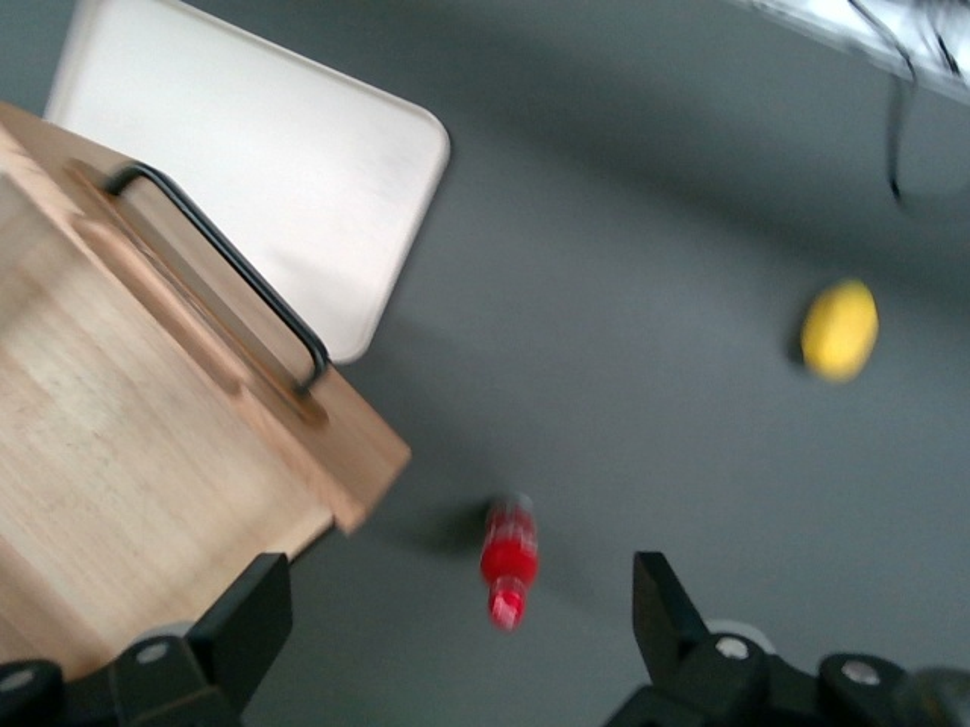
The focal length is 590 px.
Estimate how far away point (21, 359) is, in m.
0.405
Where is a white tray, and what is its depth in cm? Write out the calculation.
Position in the image: (311, 165)
Opposite edges: (51, 91), (408, 247)
Size in the image = sqrt((408 - 51)^2 + (247 - 91)^2) = 390 px
Real size: about 39.0 cm
Depth = focal length * real size / size in the image = 590 * 39.0 / 390 = 59.0 cm
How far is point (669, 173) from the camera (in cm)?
58.1
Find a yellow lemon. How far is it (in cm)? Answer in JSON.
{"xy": [840, 329], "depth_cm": 55.1}
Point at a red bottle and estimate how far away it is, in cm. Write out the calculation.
Position in the image: (510, 553)
Opposite edges: (481, 562), (537, 562)
Size in the image = 537 - 481 = 56 px
Real size: about 4.9 cm
Depth = focal length * real size / size in the image = 590 * 4.9 / 56 = 51.6 cm
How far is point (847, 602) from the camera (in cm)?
63.3
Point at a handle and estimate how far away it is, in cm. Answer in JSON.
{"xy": [126, 174], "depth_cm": 32.1}
